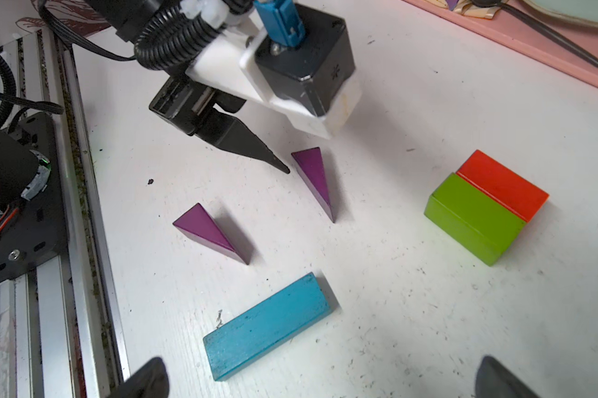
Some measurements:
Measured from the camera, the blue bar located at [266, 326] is 21.9 cm away.
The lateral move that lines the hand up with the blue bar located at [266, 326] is 4.1 cm to the left.
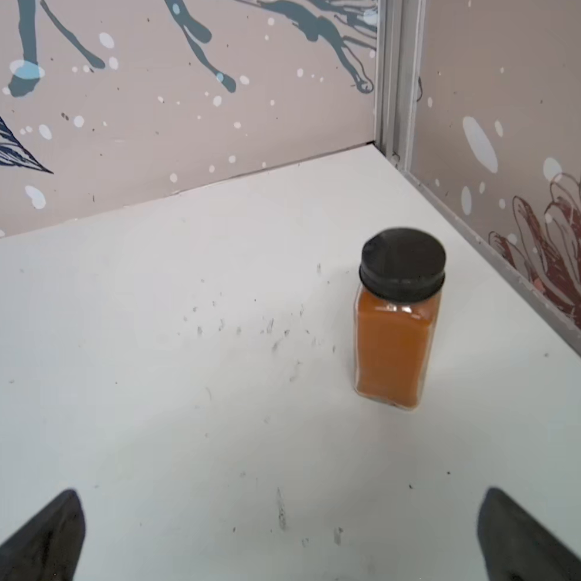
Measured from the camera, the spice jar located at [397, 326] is 20.8 cm away.
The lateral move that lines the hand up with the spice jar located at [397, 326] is 5.9 cm to the right.
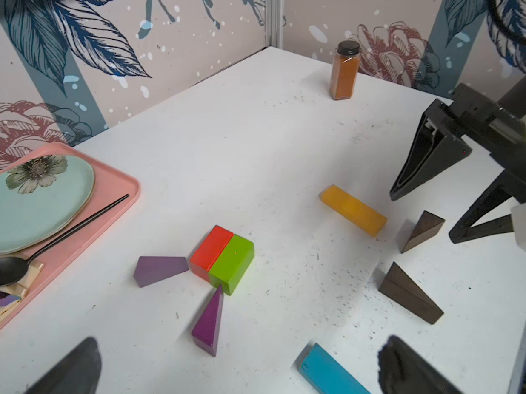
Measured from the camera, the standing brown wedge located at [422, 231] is 36.2 cm away.
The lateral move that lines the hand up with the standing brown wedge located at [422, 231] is 23.2 cm to the right.
